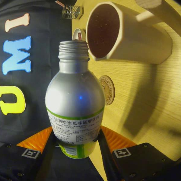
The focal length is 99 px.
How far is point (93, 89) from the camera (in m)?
0.085
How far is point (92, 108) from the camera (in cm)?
8.3
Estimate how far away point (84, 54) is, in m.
0.081
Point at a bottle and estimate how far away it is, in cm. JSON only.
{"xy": [75, 96], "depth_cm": 7.8}
